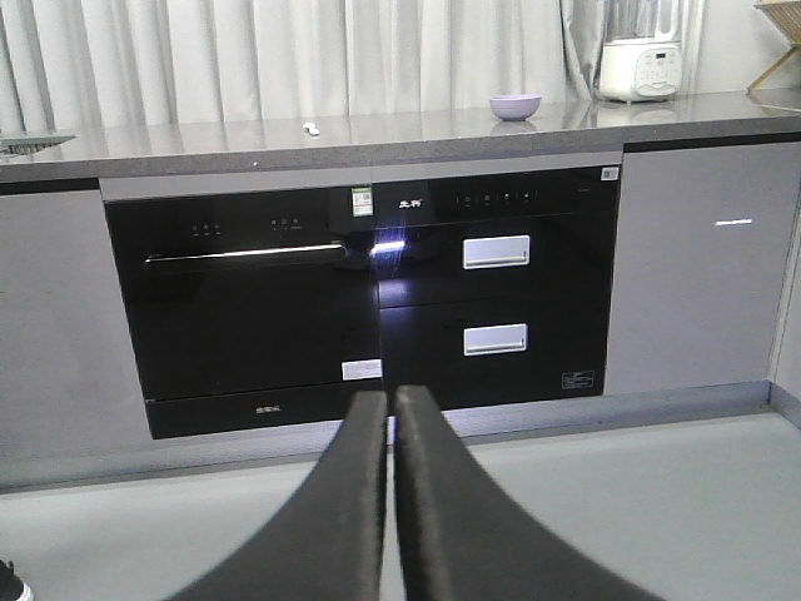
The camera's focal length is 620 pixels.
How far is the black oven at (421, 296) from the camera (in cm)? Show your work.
Real span ≈ 115.6 cm
Opposite edges: (128, 320), (611, 281)
Span in the image = sqrt((611 - 128)^2 + (320 - 281)^2) = 485 px
Distance = focal length * real span / span in the image = 620 * 115.6 / 485 = 147.8 cm
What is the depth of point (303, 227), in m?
1.412
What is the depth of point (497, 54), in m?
1.933
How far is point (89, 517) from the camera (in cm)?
146.9
